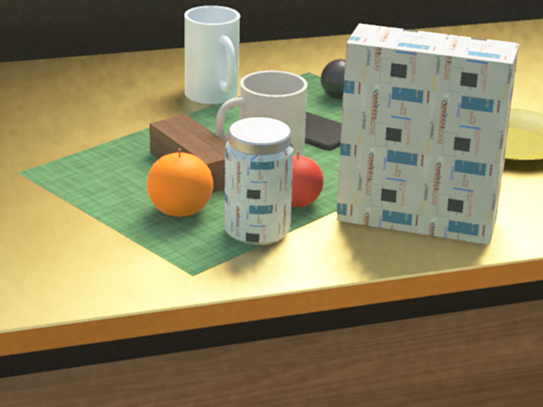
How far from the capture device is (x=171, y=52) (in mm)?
1871

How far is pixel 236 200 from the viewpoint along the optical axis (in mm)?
1355

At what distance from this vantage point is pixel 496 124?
4.353ft

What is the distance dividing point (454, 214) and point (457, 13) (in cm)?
82.5

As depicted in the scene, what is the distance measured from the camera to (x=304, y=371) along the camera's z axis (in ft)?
7.368

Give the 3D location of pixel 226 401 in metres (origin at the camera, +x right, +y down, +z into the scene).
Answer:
(-0.077, 0.334, 2.163)

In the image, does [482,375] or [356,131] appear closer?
[356,131]

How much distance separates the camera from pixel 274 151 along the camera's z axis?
132.6cm

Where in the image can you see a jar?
[258,181]

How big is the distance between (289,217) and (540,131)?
43.0 cm

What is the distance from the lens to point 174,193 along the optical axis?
139.0cm

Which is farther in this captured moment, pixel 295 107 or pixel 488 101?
pixel 295 107

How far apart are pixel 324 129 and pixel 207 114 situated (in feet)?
0.531

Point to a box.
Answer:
(424, 131)

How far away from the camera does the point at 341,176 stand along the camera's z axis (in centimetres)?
140.4

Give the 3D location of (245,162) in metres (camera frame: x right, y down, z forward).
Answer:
(-0.027, -0.043, 1.328)

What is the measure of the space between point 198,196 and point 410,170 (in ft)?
0.758

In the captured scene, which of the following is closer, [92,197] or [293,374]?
[92,197]

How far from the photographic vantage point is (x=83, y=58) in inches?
72.60
